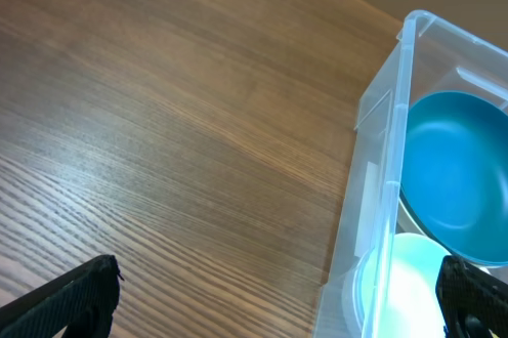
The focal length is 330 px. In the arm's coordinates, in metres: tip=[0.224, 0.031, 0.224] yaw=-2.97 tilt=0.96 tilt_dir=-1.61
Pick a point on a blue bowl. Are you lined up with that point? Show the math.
Blue bowl: pixel (476, 198)
Spot straight below the gripper: (201, 307)
Error right in the image: about 0.323 m
Error up in the image: about 0.130 m
Image right, in the arm's axes = (cos(yaw), sin(yaw)) = (cos(-2.97), sin(-2.97)) = (-0.985, -0.171)
Image up, in the arm's axes = (-sin(yaw), cos(yaw)) = (0.171, -0.985)
Move = error right * image right + error up * image up = 0.323 * (-0.985, -0.171) + 0.130 * (0.171, -0.985) = (-0.296, -0.183) m
Target = tip + move = (0.224, 0.031) + (-0.296, -0.183) = (-0.072, -0.152) m
Length of the move = sqrt((-0.296)^2 + (-0.183)^2) = 0.348 m
Lined up (within 0.02 m)? 0.348 >= 0.02, so no
